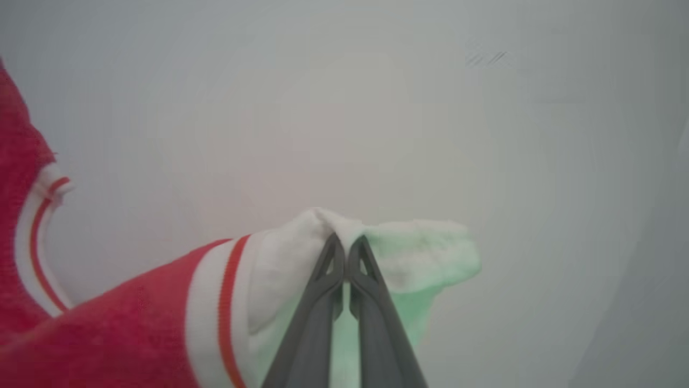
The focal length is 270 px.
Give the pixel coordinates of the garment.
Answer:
(119, 334)

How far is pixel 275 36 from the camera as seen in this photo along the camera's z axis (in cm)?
28.3
